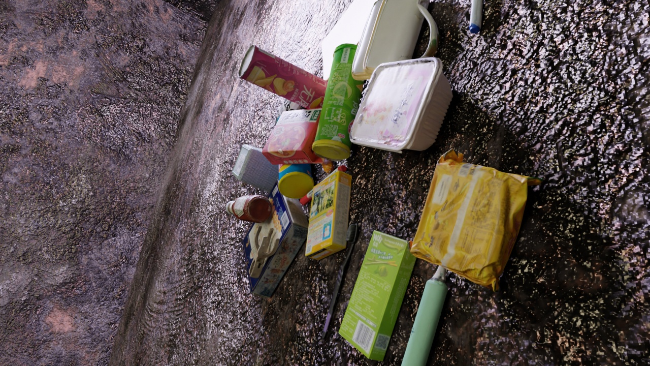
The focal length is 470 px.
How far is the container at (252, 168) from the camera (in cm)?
107.9
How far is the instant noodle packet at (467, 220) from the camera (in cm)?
50.2
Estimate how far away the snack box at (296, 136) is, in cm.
91.9
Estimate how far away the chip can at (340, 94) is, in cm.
87.2
